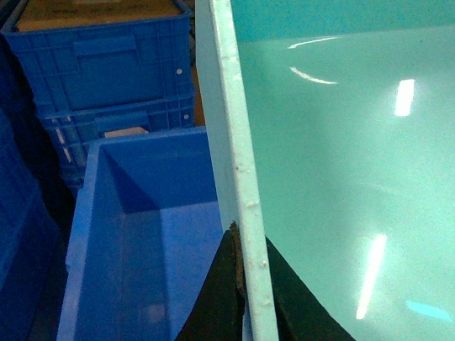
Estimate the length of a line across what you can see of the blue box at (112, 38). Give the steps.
Actual span ≈ 30.2 cm
Edges: (14, 53), (190, 27)
Span in pixels = √((190 - 14)² + (53 - 27)²) = 178 px
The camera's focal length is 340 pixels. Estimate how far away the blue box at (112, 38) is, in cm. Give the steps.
Depth = focal length × actual span / span in pixels = 340 × 30.2 / 178 = 57.7 cm
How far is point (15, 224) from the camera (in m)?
0.636
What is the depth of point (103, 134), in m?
0.696
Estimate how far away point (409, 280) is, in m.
0.155
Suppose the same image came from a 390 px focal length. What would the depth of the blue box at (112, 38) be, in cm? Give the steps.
Depth = focal length × actual span / span in pixels = 390 × 30.2 / 178 = 66.2 cm
